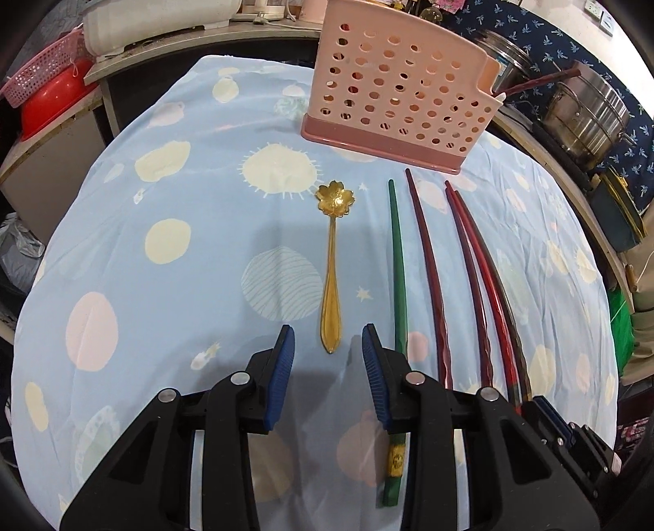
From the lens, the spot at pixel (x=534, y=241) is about 22 cm away.
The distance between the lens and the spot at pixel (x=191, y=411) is 6 cm.
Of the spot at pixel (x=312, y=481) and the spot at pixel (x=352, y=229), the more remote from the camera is the spot at pixel (x=352, y=229).
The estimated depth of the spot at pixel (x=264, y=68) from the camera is 28 cm.
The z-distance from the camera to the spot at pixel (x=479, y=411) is 6 cm.
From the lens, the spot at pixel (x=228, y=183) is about 17 cm away.
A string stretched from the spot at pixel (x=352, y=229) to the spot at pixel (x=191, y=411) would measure 15 cm.
